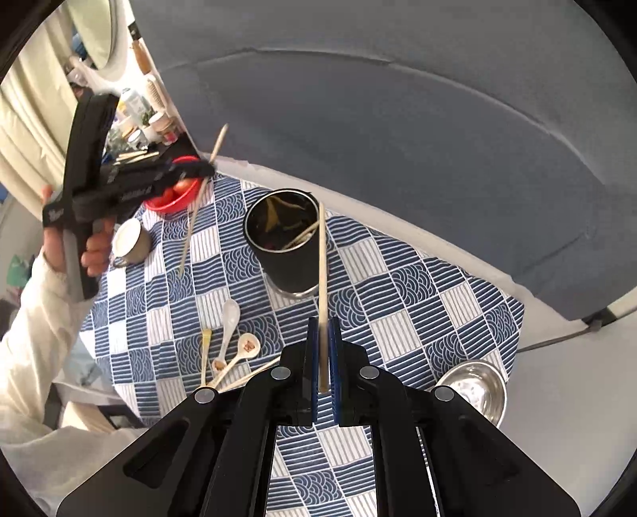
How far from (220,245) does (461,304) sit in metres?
0.492

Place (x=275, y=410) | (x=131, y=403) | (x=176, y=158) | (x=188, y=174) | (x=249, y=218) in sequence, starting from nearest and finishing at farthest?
(x=275, y=410) < (x=188, y=174) < (x=249, y=218) < (x=131, y=403) < (x=176, y=158)

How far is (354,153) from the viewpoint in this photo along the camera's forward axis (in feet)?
1.252

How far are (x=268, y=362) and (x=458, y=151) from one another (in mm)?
435

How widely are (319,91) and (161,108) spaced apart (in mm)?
518

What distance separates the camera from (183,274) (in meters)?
0.457

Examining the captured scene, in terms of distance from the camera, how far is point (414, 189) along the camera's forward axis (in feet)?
1.239

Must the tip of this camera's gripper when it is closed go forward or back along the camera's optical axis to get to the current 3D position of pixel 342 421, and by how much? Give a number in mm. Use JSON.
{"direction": "back", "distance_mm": 64}

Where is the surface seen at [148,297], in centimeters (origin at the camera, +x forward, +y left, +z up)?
(44.9, 37.6, -7.2)

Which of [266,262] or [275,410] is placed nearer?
[275,410]

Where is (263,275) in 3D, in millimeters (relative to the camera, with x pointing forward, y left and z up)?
(451, 100, -20)

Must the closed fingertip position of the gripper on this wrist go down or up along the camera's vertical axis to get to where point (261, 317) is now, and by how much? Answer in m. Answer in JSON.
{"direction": "down", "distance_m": 0.056}

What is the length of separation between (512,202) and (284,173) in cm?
47.1

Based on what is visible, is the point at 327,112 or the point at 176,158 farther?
the point at 176,158

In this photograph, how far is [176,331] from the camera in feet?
1.364

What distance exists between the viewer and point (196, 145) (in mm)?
626

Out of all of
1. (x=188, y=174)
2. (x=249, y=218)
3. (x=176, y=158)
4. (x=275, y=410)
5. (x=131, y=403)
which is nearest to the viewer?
(x=275, y=410)

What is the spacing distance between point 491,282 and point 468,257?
0.074m

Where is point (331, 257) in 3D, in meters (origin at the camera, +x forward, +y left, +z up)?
(0.455, -0.027, 0.014)

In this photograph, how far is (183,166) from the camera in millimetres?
196

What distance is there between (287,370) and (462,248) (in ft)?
1.525

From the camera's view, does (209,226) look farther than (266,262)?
Yes

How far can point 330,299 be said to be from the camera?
0.422 meters

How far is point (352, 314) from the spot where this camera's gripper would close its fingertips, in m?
0.290

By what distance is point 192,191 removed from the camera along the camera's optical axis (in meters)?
0.510

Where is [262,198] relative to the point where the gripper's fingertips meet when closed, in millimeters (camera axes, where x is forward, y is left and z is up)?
(196, 77, 129)

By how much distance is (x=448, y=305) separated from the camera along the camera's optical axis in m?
0.398
